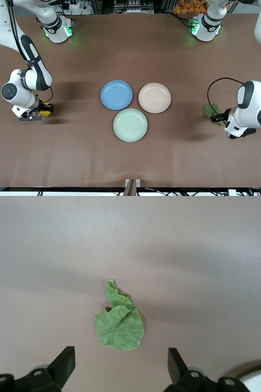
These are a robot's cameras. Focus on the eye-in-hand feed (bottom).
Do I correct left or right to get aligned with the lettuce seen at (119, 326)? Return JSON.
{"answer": "left"}
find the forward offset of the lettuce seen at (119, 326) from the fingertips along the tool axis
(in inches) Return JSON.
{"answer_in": 5.7}
